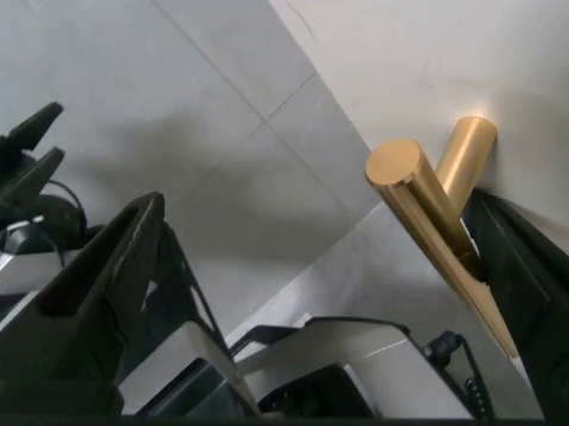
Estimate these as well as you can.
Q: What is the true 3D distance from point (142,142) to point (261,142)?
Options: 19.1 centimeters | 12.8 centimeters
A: 19.1 centimeters
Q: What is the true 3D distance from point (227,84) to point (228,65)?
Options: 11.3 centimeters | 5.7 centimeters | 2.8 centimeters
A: 2.8 centimeters
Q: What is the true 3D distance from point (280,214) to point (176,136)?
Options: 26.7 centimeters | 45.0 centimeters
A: 26.7 centimeters
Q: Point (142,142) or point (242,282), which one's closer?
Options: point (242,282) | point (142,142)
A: point (142,142)
